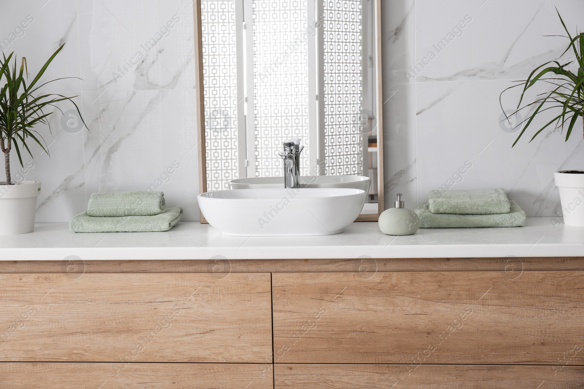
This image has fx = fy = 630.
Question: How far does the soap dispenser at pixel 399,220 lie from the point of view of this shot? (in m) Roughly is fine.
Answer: around 1.9 meters

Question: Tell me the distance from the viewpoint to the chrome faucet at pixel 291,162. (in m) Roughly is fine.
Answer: around 2.1 meters

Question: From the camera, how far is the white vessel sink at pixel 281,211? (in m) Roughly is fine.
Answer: around 1.8 meters

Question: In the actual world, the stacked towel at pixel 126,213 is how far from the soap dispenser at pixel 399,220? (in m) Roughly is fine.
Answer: around 0.9 meters

